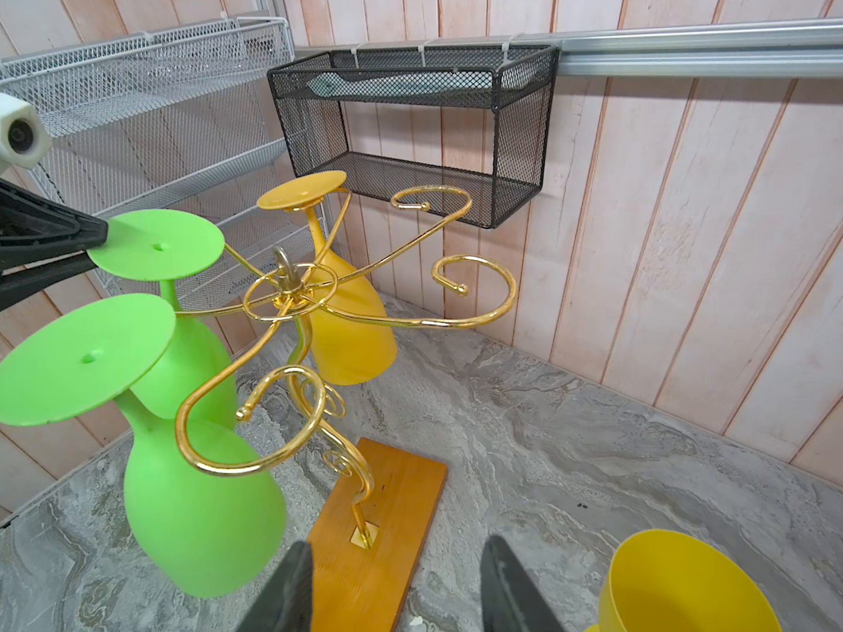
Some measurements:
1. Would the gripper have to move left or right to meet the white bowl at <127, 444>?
There isn't a white bowl in this view.
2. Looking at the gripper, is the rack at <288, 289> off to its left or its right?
Left.
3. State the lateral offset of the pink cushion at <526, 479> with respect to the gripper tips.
This image doesn't seem to have a pink cushion in it.
